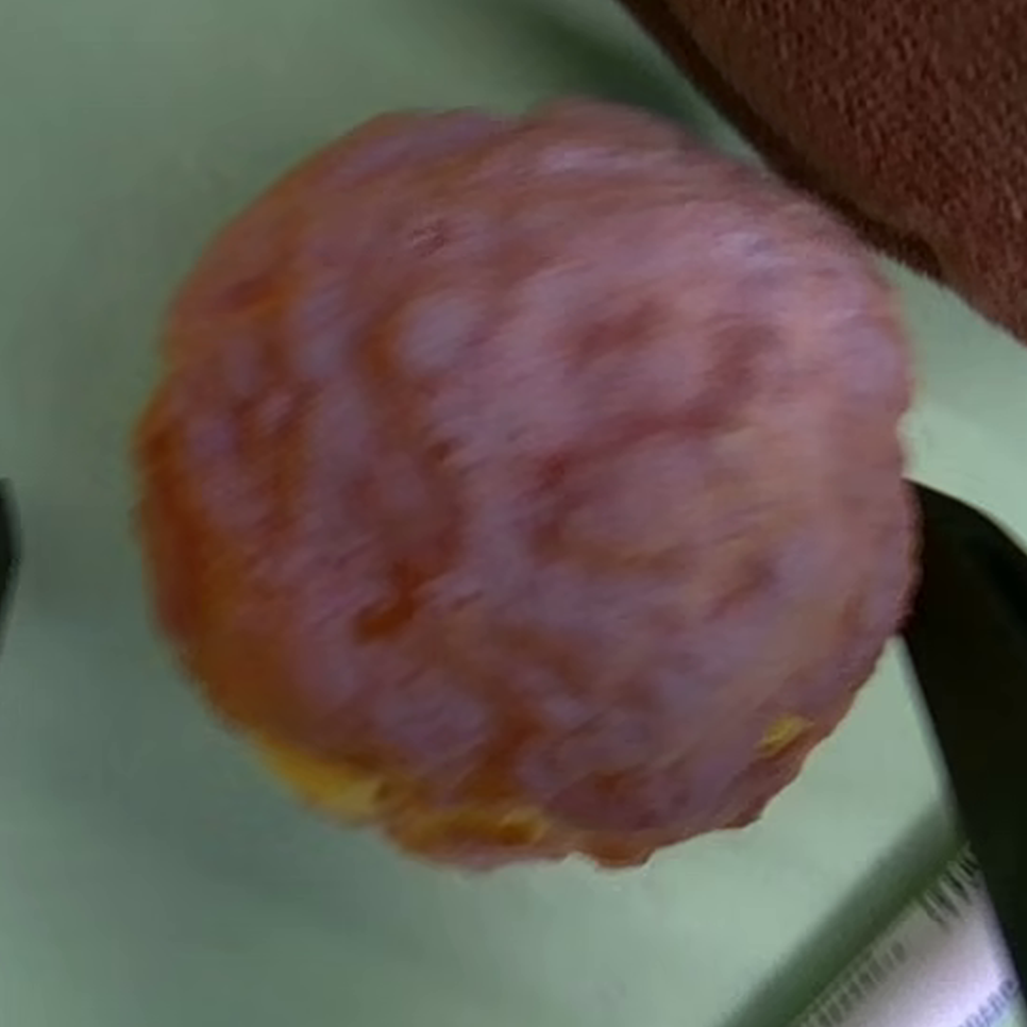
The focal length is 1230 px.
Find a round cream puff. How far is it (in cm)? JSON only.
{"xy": [531, 478], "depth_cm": 8.9}
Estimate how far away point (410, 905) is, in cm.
16.0
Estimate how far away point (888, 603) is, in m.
0.101
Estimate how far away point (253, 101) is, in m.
0.134
